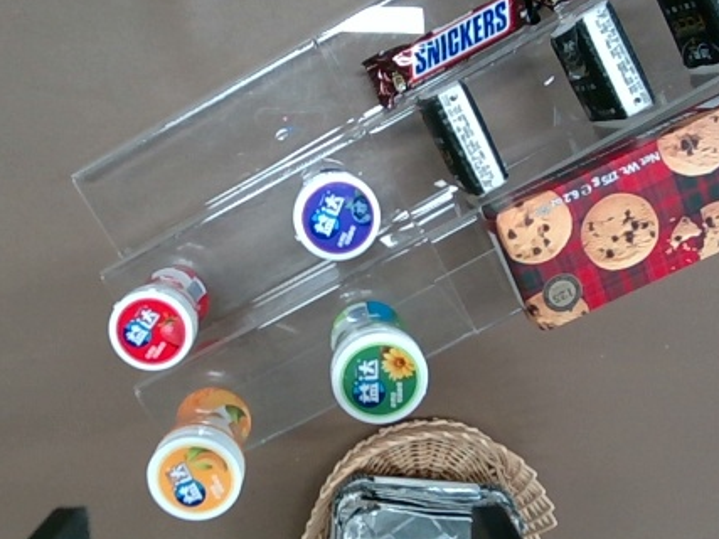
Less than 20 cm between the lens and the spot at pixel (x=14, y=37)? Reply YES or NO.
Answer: NO
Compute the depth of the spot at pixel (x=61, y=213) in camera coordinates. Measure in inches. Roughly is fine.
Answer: The spot at pixel (x=61, y=213) sits about 22 in away.
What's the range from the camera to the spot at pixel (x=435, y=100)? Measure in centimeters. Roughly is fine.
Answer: Roughly 42 cm.
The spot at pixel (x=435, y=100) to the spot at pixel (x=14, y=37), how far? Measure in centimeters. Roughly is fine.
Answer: 35 cm or so.
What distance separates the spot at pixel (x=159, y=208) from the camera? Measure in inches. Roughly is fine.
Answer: It's 22 in away.
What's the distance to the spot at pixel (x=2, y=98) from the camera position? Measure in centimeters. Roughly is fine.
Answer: I'd estimate 54 cm.
